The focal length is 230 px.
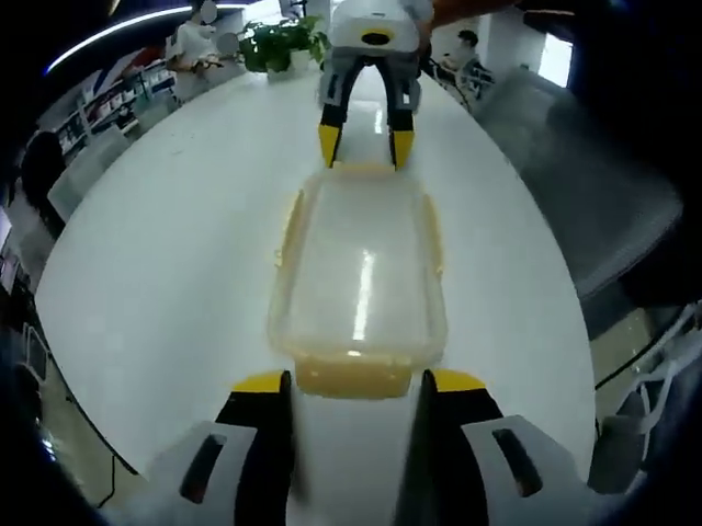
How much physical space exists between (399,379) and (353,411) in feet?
0.104

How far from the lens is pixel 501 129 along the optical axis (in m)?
0.324

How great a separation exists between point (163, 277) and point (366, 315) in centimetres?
18.4

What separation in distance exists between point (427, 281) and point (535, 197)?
0.782 ft

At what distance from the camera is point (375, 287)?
0.153 metres

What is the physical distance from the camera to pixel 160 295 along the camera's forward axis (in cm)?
14.6

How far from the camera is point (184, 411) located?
97 millimetres

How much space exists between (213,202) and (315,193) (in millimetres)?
118

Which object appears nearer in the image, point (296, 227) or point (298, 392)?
point (298, 392)

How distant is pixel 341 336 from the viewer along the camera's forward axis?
0.438 ft

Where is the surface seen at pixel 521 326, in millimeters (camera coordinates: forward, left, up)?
(135, -120, -46)

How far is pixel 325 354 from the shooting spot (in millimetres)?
121

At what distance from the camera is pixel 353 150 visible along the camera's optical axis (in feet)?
0.849

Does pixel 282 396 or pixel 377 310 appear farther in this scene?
pixel 377 310

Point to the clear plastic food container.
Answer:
(360,274)

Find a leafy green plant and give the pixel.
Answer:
[274,44]

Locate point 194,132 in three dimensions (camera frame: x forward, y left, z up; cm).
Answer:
(37.5, 38.1, 30.6)

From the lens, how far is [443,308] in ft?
0.475

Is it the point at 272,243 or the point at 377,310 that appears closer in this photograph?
the point at 377,310
